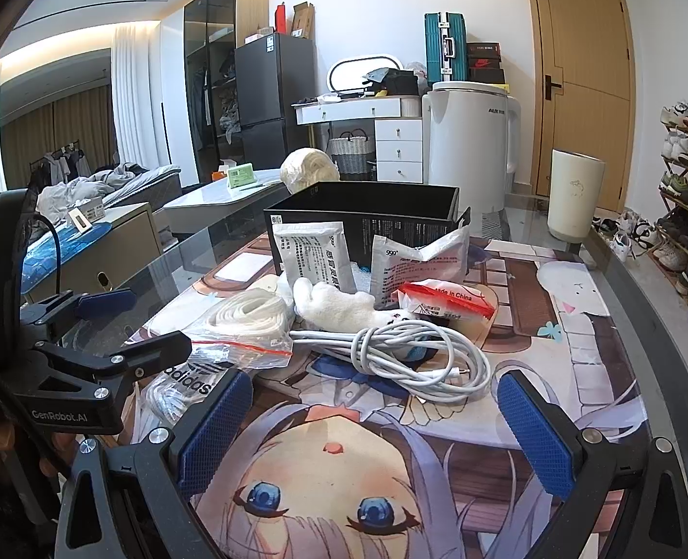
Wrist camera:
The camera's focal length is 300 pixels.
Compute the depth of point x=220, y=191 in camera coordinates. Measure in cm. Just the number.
125.3
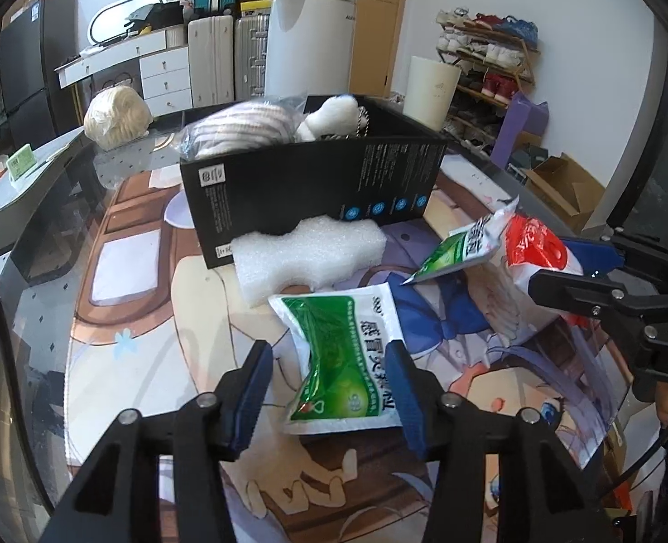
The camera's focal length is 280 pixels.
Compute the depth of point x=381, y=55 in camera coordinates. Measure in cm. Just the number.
200.5
